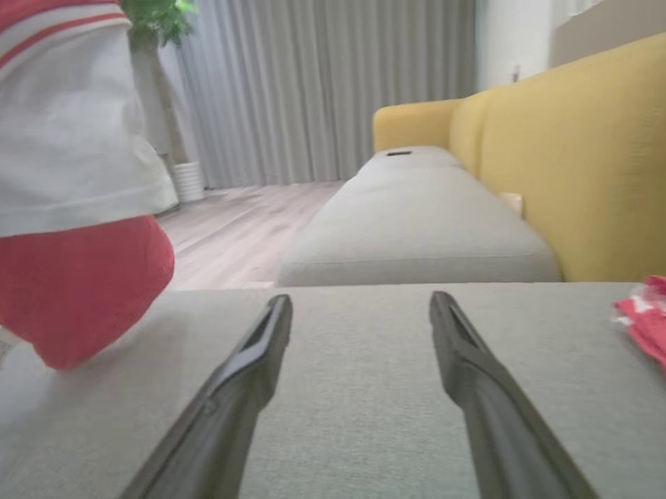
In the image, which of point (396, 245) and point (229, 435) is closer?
point (229, 435)

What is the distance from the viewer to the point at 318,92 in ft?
12.159

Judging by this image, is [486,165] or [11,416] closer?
[11,416]

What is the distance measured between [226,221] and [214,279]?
111.8cm

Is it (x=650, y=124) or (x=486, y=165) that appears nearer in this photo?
(x=650, y=124)

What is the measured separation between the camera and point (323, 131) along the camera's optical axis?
3838 mm

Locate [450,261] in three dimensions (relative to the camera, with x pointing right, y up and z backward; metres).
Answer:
(0.218, -0.022, -0.621)

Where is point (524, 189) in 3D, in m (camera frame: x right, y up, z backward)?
(0.507, 0.160, -0.881)

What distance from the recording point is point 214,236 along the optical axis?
2.269m

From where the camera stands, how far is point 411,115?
2761 millimetres

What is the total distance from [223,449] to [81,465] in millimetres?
255

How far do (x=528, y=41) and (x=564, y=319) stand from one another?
2033mm

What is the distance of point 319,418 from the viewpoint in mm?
237

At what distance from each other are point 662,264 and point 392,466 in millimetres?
566

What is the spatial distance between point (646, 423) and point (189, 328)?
417 millimetres

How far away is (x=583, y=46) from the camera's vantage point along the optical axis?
1208 mm

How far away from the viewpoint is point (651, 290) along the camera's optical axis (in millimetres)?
270

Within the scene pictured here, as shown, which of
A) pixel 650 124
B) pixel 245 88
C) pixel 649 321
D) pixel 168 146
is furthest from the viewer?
pixel 245 88

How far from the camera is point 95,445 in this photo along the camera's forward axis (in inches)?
9.63

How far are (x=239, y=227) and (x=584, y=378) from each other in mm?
2331

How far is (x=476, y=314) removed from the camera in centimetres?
34.3

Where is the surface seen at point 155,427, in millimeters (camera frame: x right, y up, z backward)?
(-133, -134, -252)

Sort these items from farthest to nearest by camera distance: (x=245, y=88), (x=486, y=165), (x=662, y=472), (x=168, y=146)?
(x=245, y=88), (x=168, y=146), (x=486, y=165), (x=662, y=472)
